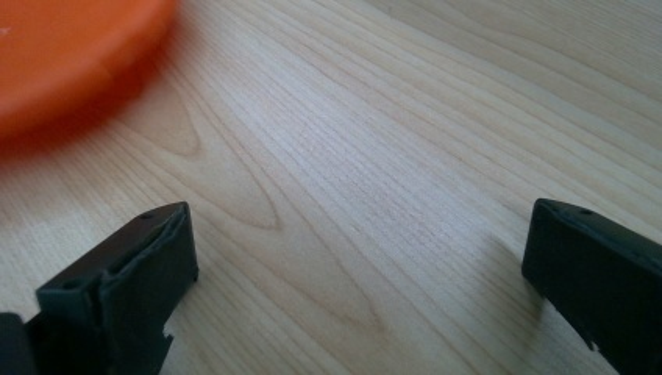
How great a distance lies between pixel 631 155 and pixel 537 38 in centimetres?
5.9

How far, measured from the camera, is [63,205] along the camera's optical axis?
0.354 feet

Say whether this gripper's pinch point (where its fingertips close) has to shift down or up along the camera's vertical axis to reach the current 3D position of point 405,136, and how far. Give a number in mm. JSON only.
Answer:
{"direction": "up", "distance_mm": 24}

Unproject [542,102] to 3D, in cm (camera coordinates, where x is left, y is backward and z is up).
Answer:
(-7.8, -12.4, 3.1)

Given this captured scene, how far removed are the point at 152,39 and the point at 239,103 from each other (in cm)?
3.7

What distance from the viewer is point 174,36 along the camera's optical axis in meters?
0.14

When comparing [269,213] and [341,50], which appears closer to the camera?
[269,213]

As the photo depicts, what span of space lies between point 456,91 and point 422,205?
0.05 m

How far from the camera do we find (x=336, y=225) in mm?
104

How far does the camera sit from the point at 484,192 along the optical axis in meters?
0.11

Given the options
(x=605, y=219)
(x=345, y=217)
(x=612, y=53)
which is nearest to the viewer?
(x=605, y=219)

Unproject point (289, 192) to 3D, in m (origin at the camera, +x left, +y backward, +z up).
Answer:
(0.013, -0.109, -0.002)

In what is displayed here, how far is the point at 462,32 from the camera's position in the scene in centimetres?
14.1

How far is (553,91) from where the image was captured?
126mm

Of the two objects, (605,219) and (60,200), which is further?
(60,200)

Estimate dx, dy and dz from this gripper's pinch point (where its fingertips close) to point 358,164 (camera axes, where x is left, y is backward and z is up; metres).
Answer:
(0.000, -0.001, 0.014)

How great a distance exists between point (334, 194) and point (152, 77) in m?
0.09

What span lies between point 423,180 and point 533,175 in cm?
3.6

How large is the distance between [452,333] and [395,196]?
0.04 m

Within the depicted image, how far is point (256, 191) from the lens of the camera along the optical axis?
10.9 centimetres

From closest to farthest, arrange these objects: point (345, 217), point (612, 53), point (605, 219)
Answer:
point (605, 219) → point (345, 217) → point (612, 53)

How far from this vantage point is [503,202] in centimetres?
10.7

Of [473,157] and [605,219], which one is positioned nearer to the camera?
[605,219]

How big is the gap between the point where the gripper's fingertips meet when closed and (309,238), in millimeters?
20

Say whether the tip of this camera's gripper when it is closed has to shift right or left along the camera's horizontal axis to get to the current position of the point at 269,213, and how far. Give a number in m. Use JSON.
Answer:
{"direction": "left", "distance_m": 0.028}

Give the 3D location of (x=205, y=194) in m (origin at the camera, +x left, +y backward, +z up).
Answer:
(0.040, -0.109, -0.002)

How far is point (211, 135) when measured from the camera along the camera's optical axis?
119 mm
